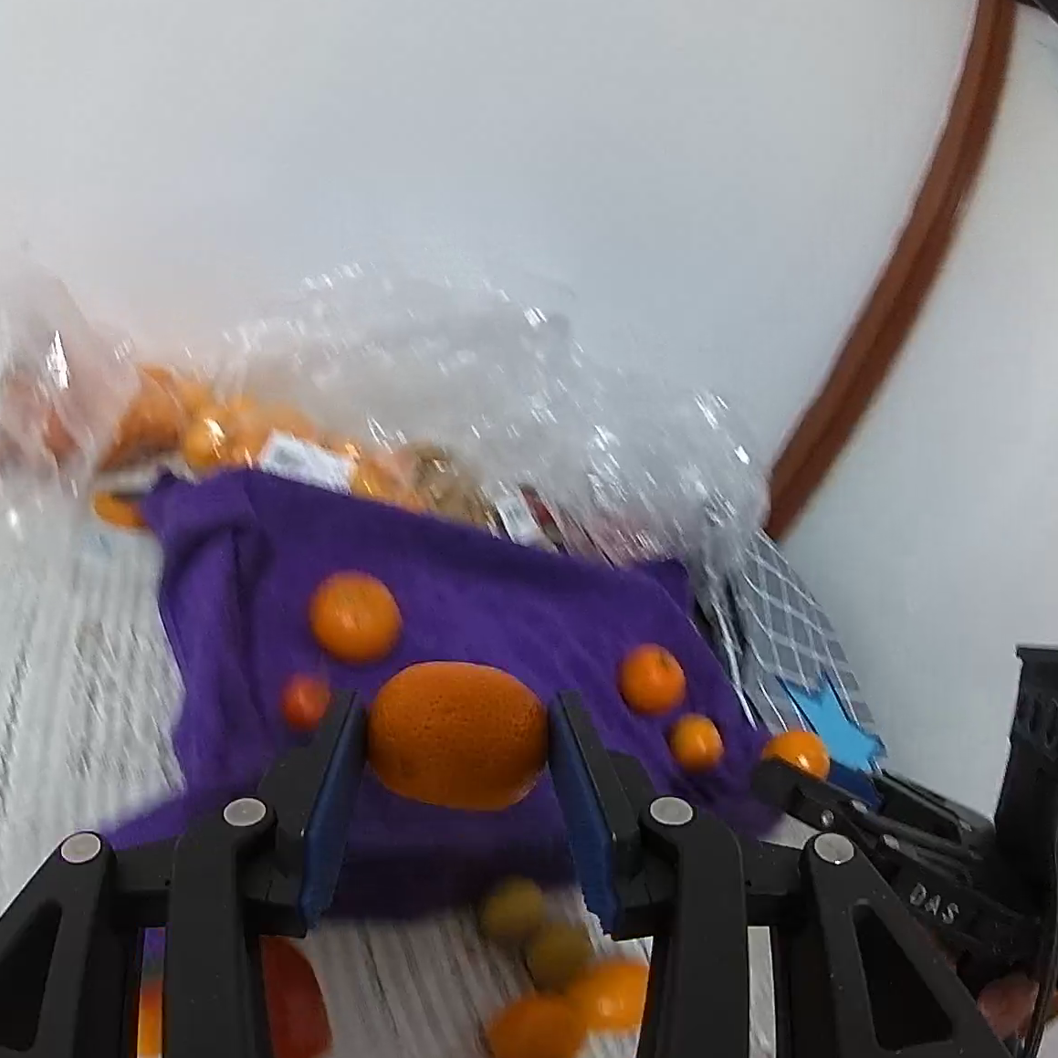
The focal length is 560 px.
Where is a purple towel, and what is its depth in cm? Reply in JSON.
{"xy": [510, 604], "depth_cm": 36.5}
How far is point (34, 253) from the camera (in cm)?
26.5
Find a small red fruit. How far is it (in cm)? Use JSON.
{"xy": [305, 699], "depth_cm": 20.8}
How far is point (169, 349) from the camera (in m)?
0.337
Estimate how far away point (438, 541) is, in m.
0.343
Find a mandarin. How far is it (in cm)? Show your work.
Location: (355, 613)
Opposite edges: (309, 618), (401, 618)
Size in pixels = 401 − 309 = 92 px
True size ≈ 4.2 cm
Distance from the camera = focal length × true size ÷ size in pixels = 560 × 4.2 ÷ 92 = 25.6 cm
